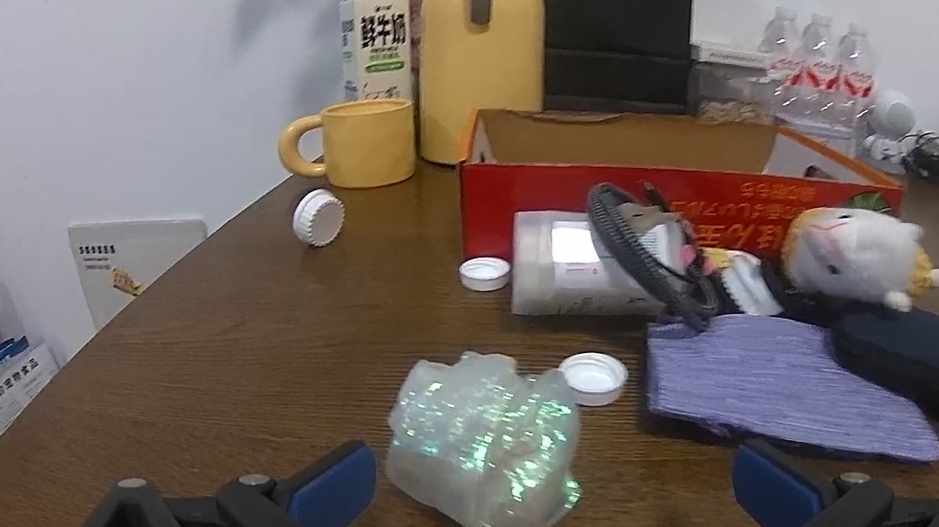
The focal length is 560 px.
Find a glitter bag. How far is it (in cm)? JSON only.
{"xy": [484, 440], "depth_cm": 15.7}
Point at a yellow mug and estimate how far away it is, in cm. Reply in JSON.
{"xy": [368, 135], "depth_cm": 49.8}
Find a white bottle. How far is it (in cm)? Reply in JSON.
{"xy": [786, 53], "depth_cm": 72.7}
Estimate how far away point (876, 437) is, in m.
0.208
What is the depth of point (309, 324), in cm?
29.5
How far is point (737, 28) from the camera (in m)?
0.738
